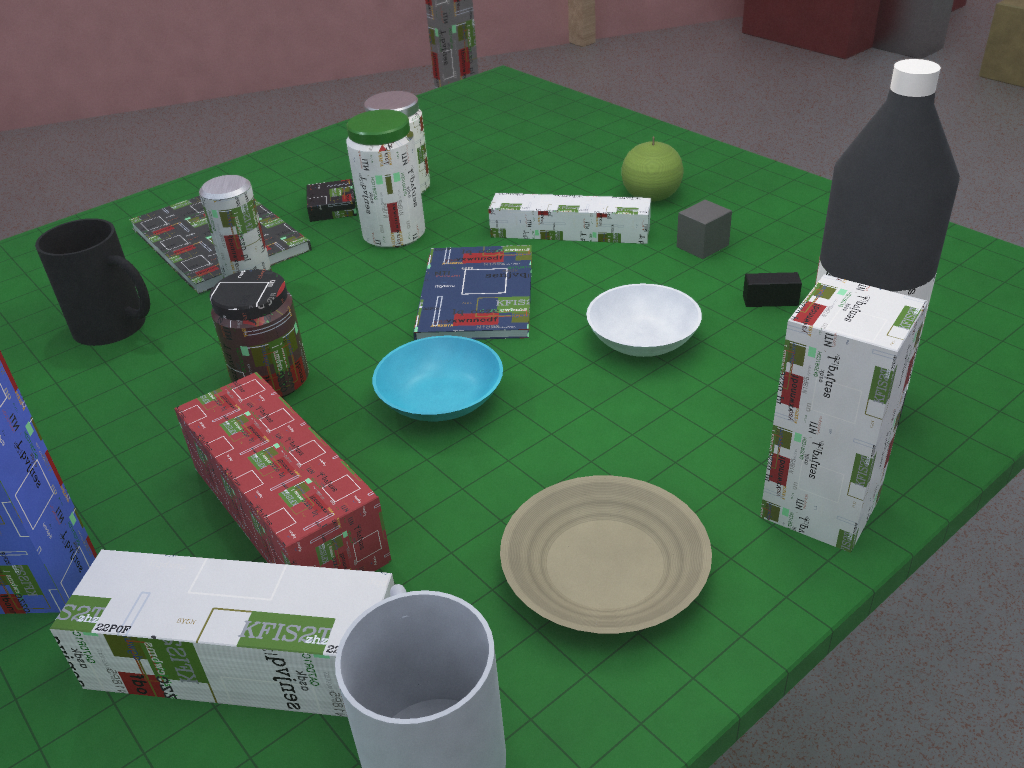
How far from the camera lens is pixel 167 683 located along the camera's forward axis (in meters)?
0.640

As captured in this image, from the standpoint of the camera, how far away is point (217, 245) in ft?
3.312

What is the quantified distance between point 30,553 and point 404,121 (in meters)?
0.610

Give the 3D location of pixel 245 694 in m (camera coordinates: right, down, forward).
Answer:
(-0.178, 0.207, 0.634)

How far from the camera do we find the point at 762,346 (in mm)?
935

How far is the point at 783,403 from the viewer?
2.227ft

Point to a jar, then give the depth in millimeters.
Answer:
(259, 329), 857 millimeters

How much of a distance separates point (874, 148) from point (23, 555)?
67.4 centimetres

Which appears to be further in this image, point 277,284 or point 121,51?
point 121,51

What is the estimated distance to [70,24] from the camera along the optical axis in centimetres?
316.2

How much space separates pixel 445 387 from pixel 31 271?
0.582 m

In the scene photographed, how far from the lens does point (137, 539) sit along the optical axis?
774mm

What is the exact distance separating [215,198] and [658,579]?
594mm

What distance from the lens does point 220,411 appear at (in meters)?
0.787

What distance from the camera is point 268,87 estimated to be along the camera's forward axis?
345.9 cm

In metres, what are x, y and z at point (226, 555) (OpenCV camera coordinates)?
(-0.227, 0.136, 0.755)

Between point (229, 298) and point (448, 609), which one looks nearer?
point (448, 609)

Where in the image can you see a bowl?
(438,377)

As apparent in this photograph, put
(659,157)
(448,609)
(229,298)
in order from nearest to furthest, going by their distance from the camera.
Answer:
1. (448,609)
2. (229,298)
3. (659,157)
